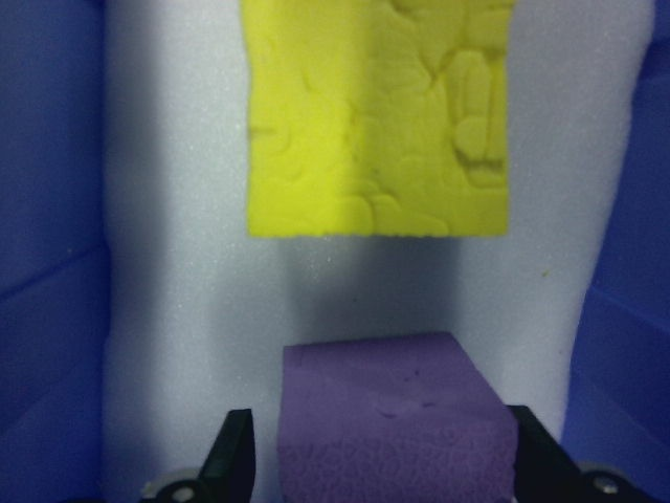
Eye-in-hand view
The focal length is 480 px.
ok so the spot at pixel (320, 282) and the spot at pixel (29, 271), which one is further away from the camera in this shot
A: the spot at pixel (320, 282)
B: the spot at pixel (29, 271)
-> A: the spot at pixel (320, 282)
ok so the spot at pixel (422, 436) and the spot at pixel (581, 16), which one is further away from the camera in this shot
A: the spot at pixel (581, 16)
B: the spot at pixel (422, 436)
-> A: the spot at pixel (581, 16)
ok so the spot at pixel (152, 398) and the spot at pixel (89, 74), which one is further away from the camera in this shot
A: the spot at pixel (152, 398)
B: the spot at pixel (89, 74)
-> A: the spot at pixel (152, 398)
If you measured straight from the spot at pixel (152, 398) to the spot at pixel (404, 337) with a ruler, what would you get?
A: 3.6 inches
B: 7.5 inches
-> A: 3.6 inches
